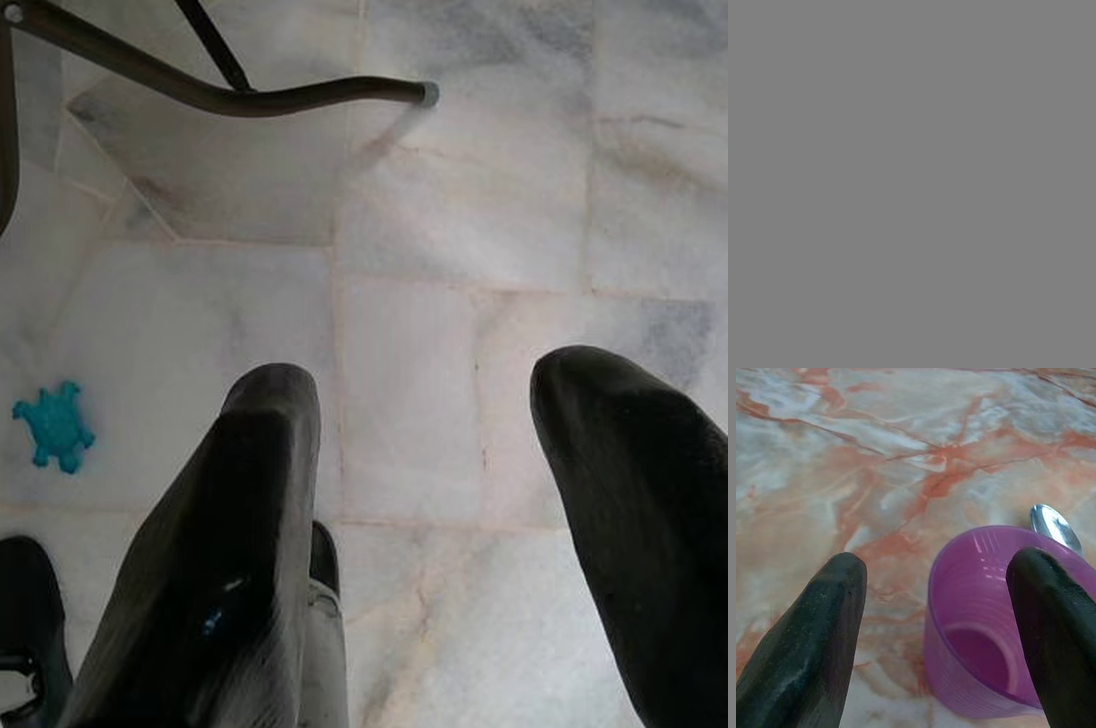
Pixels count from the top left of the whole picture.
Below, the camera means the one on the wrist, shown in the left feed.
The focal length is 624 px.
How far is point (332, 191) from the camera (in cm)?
68.9
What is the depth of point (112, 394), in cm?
65.5
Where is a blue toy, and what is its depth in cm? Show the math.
Position in the image: (53, 429)
Edge pixels: (42, 390), (70, 473)
Apparent size = √((70 − 42)² + (473 − 390)²) = 88 px
Physical size ≈ 9.2 cm
Distance from the camera = focal length × physical size / apparent size = 624 × 9.2 / 88 = 65.2 cm
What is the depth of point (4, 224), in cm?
53.4
